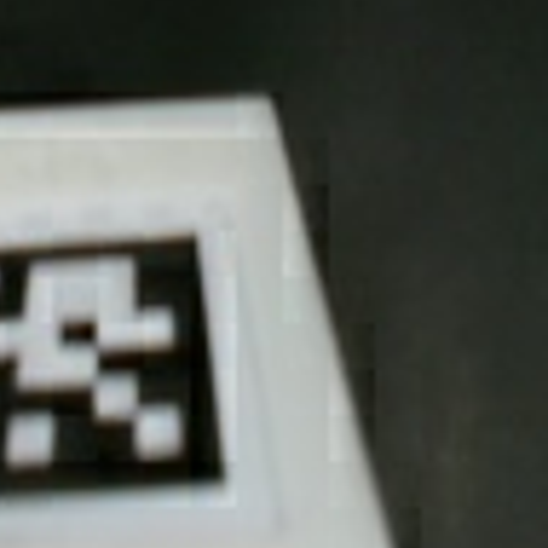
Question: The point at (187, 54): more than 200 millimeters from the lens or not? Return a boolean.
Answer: false

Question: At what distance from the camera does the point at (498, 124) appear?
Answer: about 117 millimeters

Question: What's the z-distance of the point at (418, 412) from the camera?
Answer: about 125 millimeters

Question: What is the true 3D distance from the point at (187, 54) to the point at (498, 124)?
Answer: about 39 millimeters

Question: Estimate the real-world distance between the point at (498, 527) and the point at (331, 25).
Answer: about 47 millimeters

